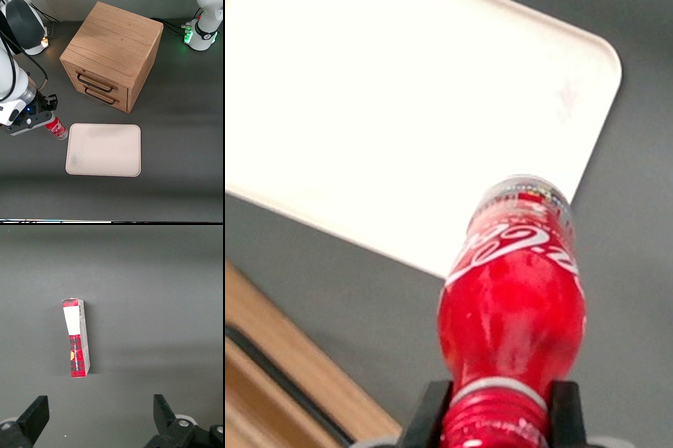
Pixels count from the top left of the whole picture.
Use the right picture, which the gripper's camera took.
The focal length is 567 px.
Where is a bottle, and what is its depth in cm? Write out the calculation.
Location: (509, 293)
Edge pixels: (443, 355), (576, 356)
Apparent size = √((576 − 443)² + (356 − 355)²) = 133 px
Physical size ≈ 4.0 cm
Depth = focal length × physical size / apparent size = 567 × 4.0 / 133 = 17.1 cm
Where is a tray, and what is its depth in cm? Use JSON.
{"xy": [369, 81], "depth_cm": 53.8}
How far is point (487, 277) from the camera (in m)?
0.173
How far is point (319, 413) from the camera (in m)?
0.458
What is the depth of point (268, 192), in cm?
55.6
